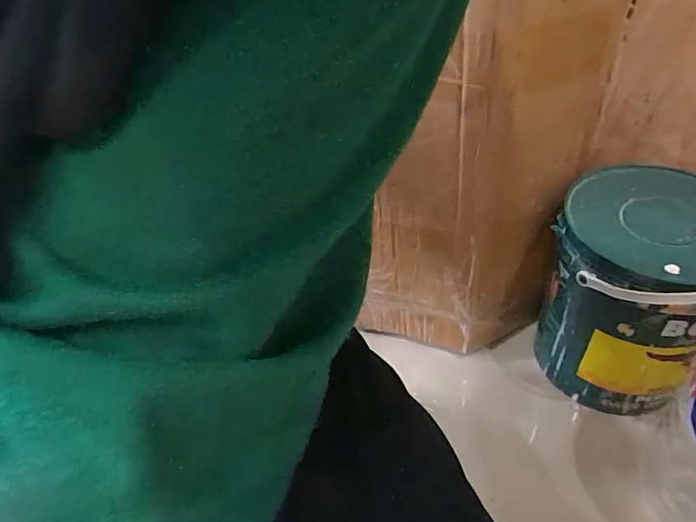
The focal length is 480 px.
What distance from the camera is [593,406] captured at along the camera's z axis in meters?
0.499

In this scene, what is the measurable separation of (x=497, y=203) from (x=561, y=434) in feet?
0.875

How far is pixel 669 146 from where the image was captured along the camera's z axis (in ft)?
1.646

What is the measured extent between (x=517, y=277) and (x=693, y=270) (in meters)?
0.179

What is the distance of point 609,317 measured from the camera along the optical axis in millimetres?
422

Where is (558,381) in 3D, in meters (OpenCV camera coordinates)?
(0.239, 0.136, 0.524)

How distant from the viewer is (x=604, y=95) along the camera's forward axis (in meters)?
0.482

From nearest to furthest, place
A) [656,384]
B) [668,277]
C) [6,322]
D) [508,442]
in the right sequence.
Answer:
1. [6,322]
2. [668,277]
3. [656,384]
4. [508,442]

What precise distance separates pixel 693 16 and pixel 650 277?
0.280m

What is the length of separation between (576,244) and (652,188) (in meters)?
0.103

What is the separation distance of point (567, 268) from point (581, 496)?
0.232 m

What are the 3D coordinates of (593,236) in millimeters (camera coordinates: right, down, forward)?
(230, -23, 432)

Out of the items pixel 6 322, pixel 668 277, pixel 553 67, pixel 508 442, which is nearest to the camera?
pixel 6 322

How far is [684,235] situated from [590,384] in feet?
0.596

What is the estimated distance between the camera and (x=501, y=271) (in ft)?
1.661

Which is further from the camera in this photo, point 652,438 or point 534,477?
point 534,477

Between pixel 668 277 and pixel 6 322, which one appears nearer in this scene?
pixel 6 322

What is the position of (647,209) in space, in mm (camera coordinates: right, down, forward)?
(290, -50, 442)

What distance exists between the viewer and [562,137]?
446 mm

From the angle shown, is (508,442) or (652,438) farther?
(508,442)

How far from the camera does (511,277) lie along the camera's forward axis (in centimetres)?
52.0

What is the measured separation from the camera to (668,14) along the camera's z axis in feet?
1.483

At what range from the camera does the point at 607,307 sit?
1.365 ft
